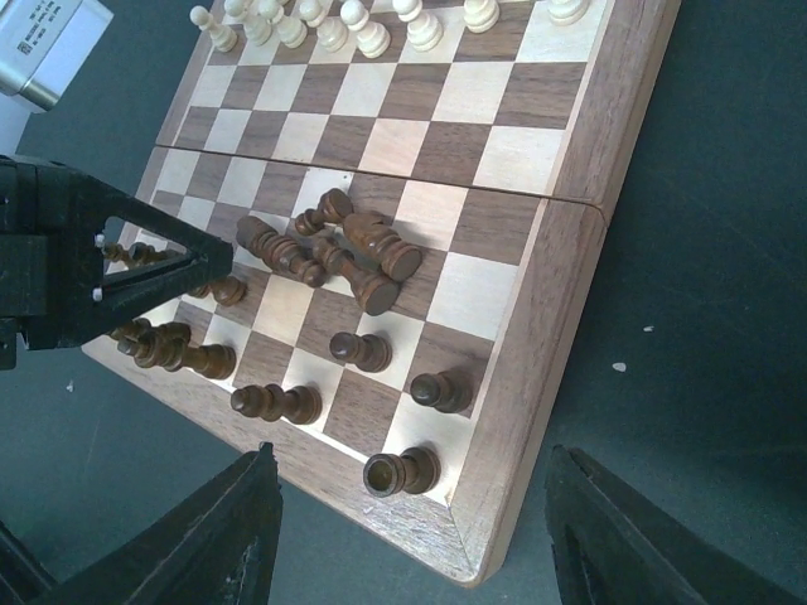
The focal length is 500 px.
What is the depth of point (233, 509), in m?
0.071
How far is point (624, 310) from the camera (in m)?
0.188
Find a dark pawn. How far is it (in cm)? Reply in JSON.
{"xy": [447, 391], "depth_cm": 16.9}
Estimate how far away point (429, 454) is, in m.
0.185
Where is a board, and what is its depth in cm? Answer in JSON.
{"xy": [467, 139], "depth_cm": 21.0}
